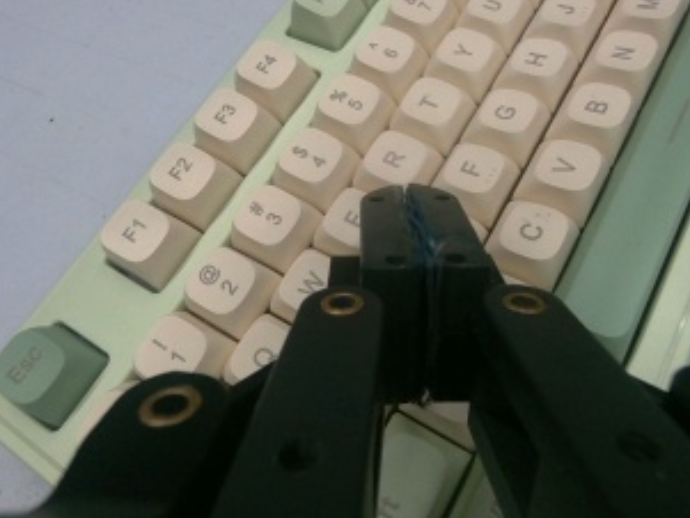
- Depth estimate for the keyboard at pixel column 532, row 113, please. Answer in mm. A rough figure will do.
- 119 mm
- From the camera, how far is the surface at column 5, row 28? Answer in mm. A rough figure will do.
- 253 mm
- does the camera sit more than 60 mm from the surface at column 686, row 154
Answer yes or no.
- Yes
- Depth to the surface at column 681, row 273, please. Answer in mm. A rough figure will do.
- 102 mm
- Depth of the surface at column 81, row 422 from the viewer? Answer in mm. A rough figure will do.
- 113 mm
